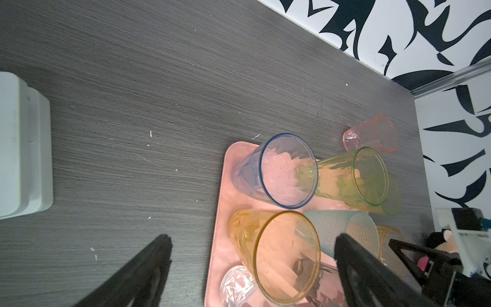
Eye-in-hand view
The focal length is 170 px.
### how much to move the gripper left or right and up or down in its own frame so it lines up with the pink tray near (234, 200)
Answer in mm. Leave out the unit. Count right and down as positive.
-28, 131

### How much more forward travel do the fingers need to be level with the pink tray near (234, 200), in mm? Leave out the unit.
173

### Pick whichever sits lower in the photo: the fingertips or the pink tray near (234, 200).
the fingertips

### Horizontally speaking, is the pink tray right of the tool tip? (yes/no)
no

